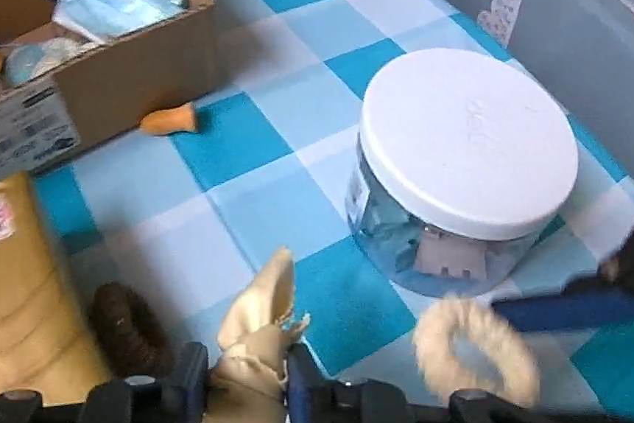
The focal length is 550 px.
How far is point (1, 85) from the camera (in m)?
0.291
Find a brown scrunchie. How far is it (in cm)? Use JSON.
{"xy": [128, 329], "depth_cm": 20.5}
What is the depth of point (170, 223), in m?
0.273
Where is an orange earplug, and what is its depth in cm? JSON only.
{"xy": [169, 121], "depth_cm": 29.4}
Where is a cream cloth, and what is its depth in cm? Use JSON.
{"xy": [255, 364], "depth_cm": 14.6}
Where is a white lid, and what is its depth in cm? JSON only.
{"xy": [468, 166], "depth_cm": 20.2}
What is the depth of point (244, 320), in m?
0.163
